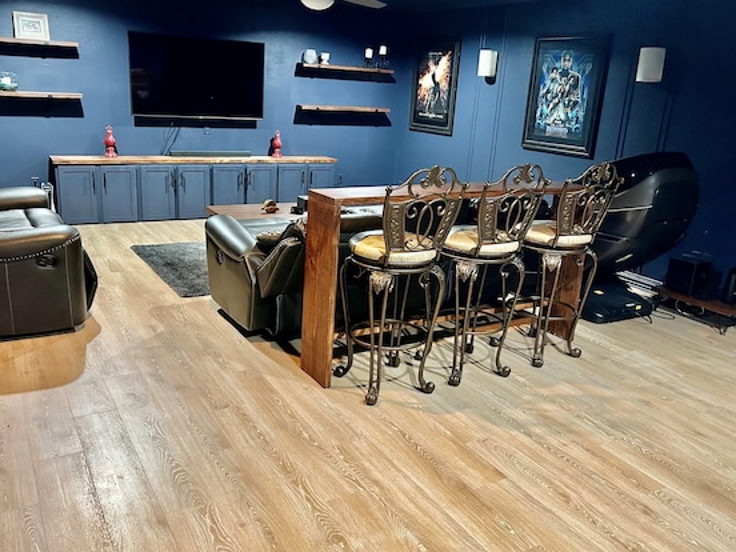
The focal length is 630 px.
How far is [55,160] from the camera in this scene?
20.1 ft

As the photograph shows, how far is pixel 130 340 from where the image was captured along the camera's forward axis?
12.1 feet

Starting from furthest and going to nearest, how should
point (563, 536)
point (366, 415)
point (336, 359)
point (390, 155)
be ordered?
point (390, 155)
point (336, 359)
point (366, 415)
point (563, 536)

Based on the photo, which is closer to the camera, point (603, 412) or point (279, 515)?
point (279, 515)

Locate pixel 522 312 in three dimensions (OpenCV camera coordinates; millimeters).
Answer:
(1081, 257, 4431)

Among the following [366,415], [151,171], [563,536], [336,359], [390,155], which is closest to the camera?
[563,536]

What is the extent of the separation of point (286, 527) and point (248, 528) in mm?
128

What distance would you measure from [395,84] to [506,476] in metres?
6.70

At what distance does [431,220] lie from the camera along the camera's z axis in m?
2.91

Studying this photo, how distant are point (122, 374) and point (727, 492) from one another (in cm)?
284

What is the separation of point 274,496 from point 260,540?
24cm

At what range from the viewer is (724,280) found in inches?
188

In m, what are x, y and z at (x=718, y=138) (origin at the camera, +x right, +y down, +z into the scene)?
(2.62, -1.03, 4.74)

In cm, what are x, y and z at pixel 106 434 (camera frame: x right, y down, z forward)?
(-113, 68, 270)

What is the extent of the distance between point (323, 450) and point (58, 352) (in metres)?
1.76

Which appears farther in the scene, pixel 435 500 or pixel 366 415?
pixel 366 415

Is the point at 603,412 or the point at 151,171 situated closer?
the point at 603,412

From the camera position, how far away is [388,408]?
3057 millimetres

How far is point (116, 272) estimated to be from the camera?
16.2 feet

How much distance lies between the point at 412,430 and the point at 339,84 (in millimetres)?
6050

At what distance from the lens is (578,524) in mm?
2298

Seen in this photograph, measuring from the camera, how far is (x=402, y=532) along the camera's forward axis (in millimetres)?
2200

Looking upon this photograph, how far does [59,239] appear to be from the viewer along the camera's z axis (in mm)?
3467
